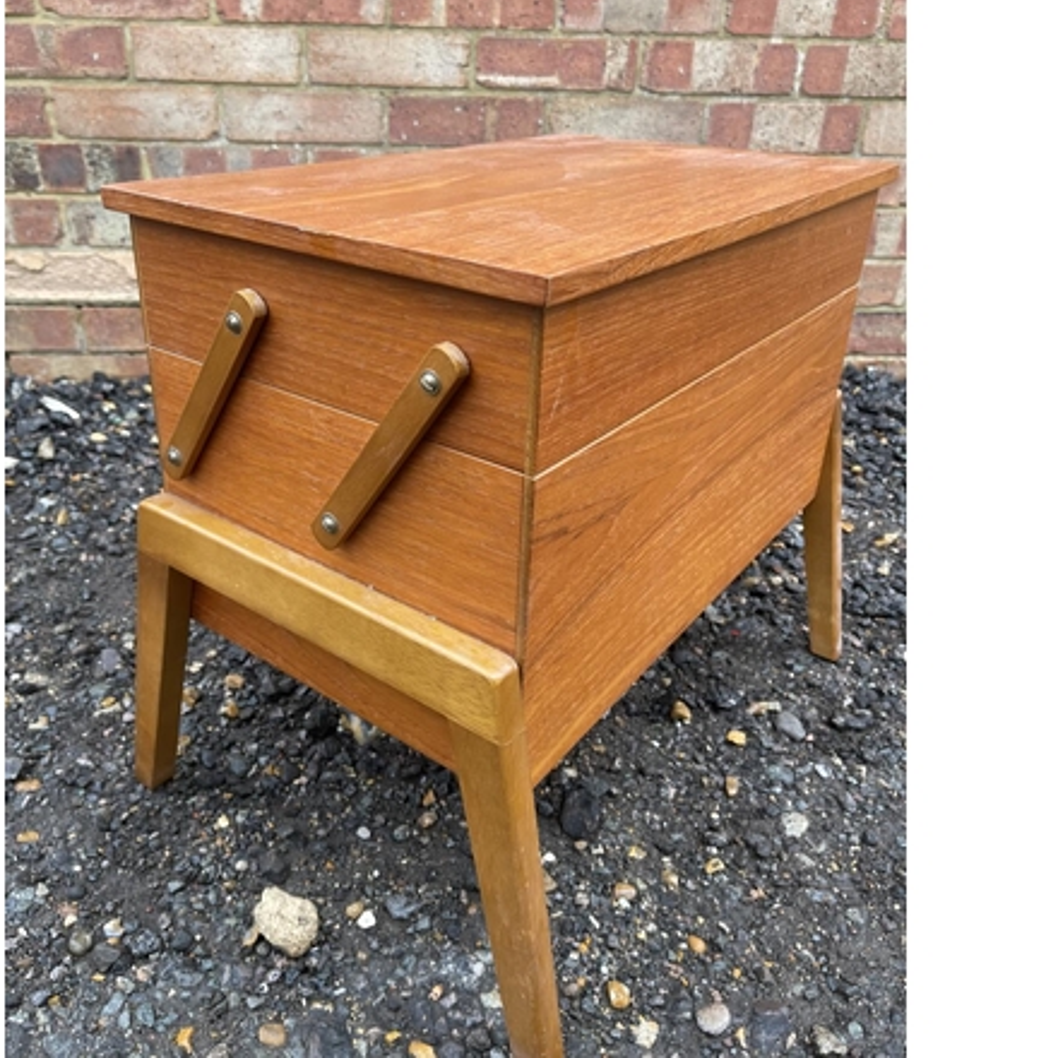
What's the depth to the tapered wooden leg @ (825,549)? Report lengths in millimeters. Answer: 1221 millimeters.
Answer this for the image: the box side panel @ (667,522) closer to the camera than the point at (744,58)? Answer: Yes.
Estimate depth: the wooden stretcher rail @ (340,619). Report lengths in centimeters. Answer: 83.4 centimeters.
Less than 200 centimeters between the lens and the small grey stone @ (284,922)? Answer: Yes.
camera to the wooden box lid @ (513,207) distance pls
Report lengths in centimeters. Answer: 83.7 centimeters.
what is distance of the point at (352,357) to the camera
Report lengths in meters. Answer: 0.789 meters.
